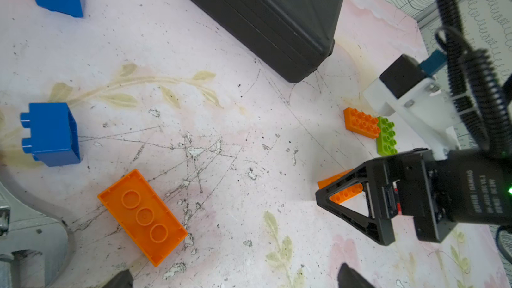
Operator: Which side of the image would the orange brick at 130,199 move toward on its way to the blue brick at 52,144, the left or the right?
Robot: Left.
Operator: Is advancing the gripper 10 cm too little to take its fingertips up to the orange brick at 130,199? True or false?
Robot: False.
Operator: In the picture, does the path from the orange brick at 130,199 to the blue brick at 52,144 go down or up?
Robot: Up.
